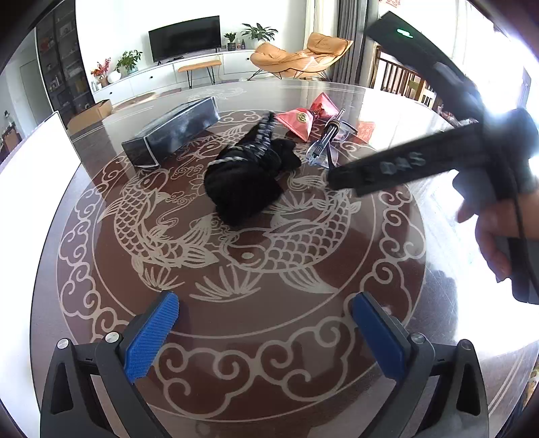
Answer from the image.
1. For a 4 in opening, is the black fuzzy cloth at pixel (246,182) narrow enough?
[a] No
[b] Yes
b
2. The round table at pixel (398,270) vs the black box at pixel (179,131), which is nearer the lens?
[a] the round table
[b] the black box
a
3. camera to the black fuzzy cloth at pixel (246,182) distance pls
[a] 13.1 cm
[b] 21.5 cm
a
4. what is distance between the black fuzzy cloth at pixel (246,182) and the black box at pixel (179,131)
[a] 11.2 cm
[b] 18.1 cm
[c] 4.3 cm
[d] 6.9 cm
a
